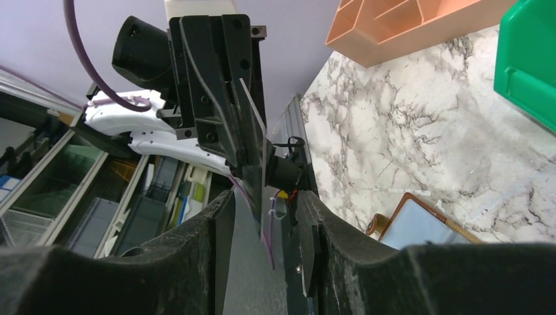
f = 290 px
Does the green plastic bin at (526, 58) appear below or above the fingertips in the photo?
above
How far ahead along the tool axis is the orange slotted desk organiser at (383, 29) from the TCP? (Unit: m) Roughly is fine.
~0.33 meters
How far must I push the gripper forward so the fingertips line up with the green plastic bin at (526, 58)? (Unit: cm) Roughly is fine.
~11 centimeters
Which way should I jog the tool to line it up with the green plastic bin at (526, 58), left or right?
right
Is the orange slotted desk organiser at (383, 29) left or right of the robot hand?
right
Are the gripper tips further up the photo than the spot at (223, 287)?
yes
